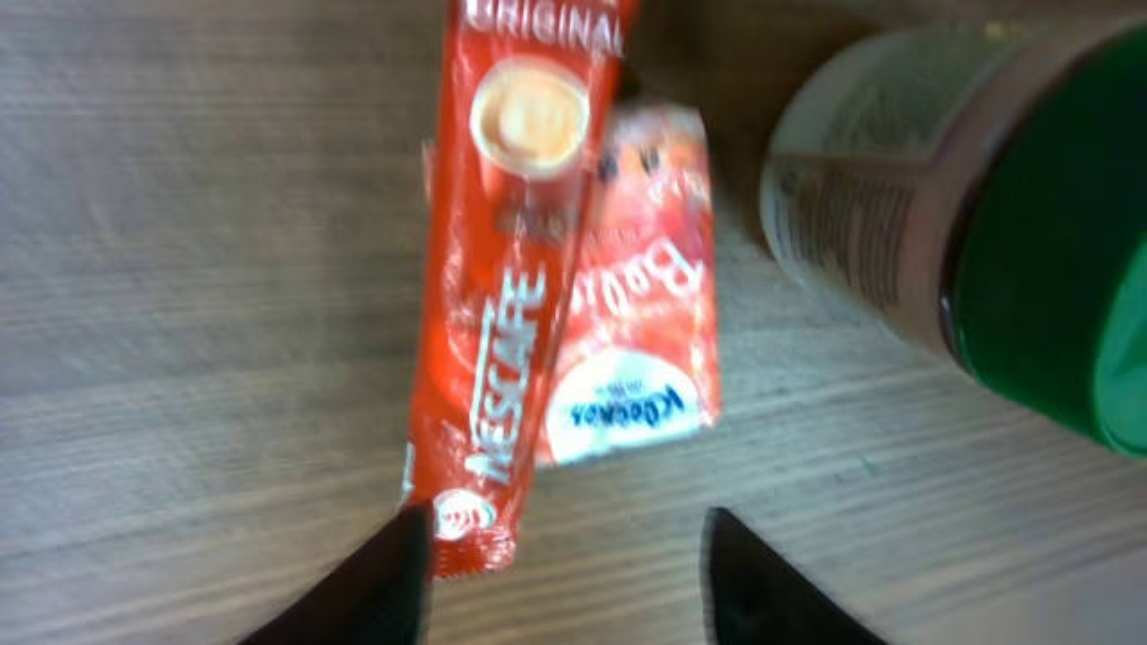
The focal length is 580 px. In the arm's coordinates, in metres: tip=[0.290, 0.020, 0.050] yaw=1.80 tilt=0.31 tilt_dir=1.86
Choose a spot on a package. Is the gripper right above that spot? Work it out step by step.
Package: pixel (635, 395)
Going straight down, the gripper lands at: (529, 447)
Gap right in the image ≈ 0.022 m
Gap up in the image ≈ 0.008 m
Image right, in the arm's axes = (cos(yaw), sin(yaw)) = (cos(1.80), sin(1.80)) = (-0.227, 0.974)
Image up, in the arm's axes = (-sin(yaw), cos(yaw)) = (-0.974, -0.227)
Move = gap right × image right + gap up × image up = 0.022 × (-0.227, 0.974) + 0.008 × (-0.974, -0.227) = (-0.013, 0.020) m
New position = tip + move = (0.290, 0.020) + (-0.013, 0.020) = (0.277, 0.040) m
Length of the move = √((-0.013)² + 0.020²) = 0.024 m
Lined up (within 0.02 m)? 0.024 ≥ 0.02, so no
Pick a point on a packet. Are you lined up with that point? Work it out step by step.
Packet: pixel (531, 70)
Going straight down, the gripper lands at: (529, 447)
Gap right in the image ≈ 0.001 m
Gap up in the image ≈ 0.069 m
Image right, in the arm's axes = (cos(yaw), sin(yaw)) = (cos(1.80), sin(1.80)) = (-0.227, 0.974)
Image up, in the arm's axes = (-sin(yaw), cos(yaw)) = (-0.974, -0.227)
Move = gap right × image right + gap up × image up = 0.001 × (-0.227, 0.974) + 0.069 × (-0.974, -0.227) = (-0.067, -0.015) m
New position = tip + move = (0.290, 0.020) + (-0.067, -0.015) = (0.223, 0.005) m
Length of the move = √((-0.067)² + (-0.015)²) = 0.069 m
Lined up (within 0.02 m)? 0.069 ≥ 0.02, so no
